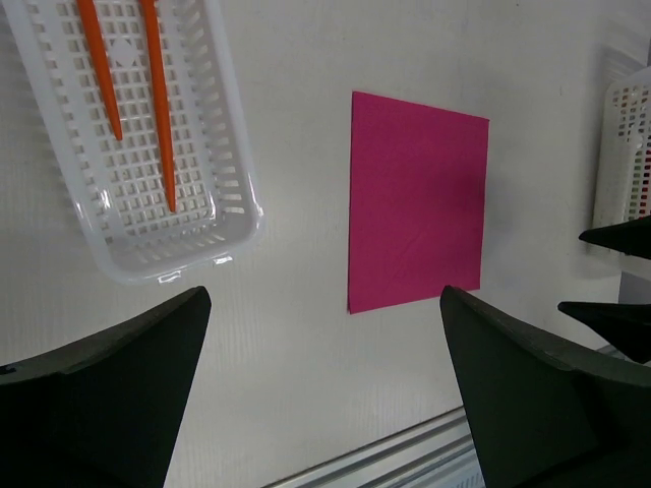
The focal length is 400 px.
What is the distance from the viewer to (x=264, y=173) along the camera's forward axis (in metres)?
0.311

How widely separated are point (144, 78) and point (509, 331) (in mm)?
260

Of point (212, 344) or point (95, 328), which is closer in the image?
point (95, 328)

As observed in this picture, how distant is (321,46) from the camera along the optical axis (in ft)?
1.062

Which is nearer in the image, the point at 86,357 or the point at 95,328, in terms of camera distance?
the point at 86,357

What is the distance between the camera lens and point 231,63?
0.817ft

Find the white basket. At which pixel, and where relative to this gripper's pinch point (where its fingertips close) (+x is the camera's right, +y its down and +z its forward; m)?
[163,266], offset (-0.097, -0.007, 0.090)

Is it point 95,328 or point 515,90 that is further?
point 515,90

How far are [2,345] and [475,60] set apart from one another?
0.482 meters

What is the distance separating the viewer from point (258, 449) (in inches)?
13.44

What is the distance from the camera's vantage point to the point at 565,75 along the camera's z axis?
21.24 inches

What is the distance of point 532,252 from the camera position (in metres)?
0.548

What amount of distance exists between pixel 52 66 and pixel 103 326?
0.160 m

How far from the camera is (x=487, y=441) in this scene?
108mm

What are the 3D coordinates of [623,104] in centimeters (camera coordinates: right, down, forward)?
(44.2, -21.9, 59.2)

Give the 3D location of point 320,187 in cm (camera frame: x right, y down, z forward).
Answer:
(-0.6, -5.3, 34.0)

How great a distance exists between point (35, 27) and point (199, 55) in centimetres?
8.9

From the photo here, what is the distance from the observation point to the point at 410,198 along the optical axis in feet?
1.316
